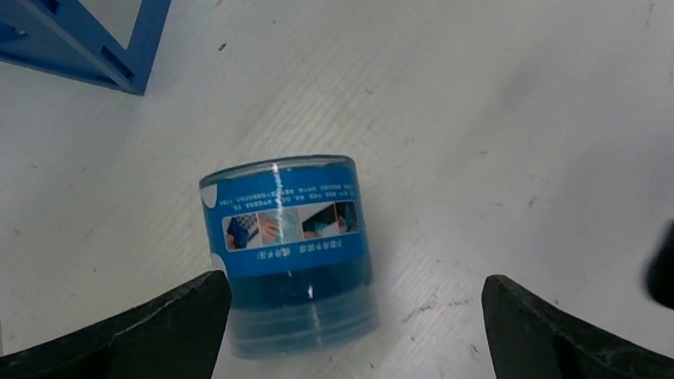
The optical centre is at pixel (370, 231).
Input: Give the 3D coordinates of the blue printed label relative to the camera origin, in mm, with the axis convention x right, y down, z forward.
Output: (-26, -5, 164)
